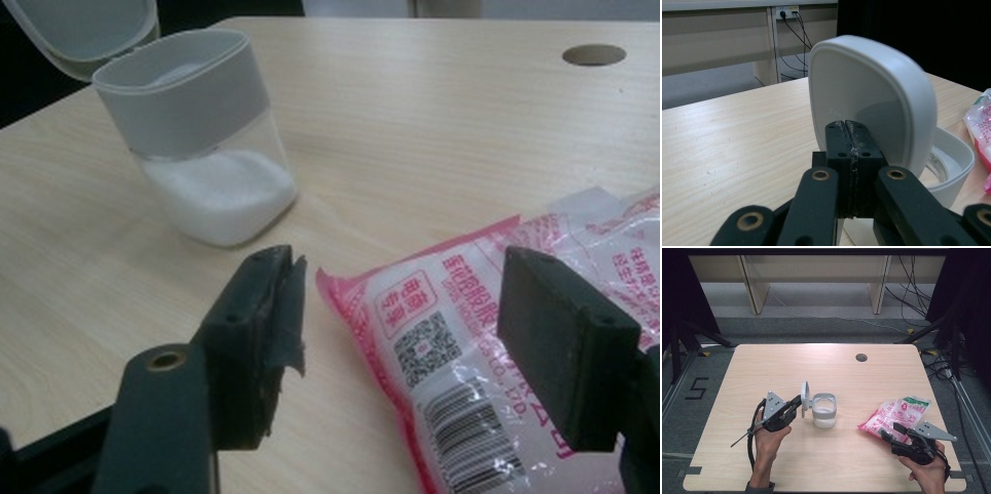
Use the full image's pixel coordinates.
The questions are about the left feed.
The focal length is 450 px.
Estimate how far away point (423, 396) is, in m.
0.135
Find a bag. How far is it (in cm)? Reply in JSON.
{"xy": [642, 279], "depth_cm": 15.3}
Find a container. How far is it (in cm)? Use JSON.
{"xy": [197, 132], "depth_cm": 22.2}
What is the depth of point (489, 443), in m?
0.118
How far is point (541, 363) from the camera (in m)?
0.081
